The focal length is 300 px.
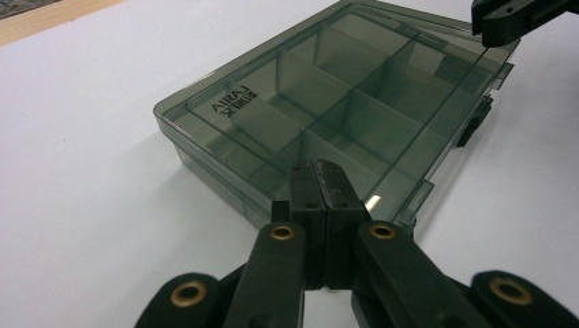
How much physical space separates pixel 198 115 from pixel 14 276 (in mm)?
121

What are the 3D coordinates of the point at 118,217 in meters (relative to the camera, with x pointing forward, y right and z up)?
(0.168, -0.098, -0.031)

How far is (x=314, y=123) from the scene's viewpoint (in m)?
0.171

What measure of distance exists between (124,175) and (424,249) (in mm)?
185

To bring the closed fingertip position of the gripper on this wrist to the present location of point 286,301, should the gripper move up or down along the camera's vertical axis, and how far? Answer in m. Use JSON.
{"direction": "down", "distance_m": 0.017}

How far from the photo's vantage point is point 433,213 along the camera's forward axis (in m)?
0.182

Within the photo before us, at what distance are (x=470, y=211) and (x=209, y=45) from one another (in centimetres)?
25.1

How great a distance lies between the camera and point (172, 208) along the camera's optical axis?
6.85 inches

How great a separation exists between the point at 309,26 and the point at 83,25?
22.2 centimetres

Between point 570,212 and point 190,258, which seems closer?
point 190,258

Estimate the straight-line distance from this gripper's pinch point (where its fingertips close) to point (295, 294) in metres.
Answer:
0.063

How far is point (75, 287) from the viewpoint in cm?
14.5

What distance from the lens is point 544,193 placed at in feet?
0.645

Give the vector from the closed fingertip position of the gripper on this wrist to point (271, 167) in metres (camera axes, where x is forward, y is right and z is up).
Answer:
(0.044, -0.019, 0.006)

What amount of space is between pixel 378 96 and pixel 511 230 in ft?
0.410

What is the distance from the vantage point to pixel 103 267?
151mm

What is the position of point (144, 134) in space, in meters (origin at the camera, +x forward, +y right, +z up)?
(0.206, -0.102, 0.021)

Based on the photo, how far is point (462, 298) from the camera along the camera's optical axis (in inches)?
2.00

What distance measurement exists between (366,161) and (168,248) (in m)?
0.134

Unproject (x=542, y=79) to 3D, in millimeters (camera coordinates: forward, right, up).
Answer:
(275, 237, 79)

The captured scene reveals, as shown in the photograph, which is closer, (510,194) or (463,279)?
(463,279)

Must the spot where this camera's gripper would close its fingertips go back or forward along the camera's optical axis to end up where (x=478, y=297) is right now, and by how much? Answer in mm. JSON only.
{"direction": "back", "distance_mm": 58}

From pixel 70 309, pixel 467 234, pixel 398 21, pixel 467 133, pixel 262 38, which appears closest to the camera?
pixel 70 309

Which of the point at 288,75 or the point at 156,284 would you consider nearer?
the point at 156,284

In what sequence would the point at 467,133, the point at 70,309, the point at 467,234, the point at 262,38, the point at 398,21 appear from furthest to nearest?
the point at 262,38 > the point at 398,21 > the point at 467,133 > the point at 467,234 > the point at 70,309

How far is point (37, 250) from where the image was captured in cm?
15.4

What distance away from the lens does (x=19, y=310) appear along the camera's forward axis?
0.452ft
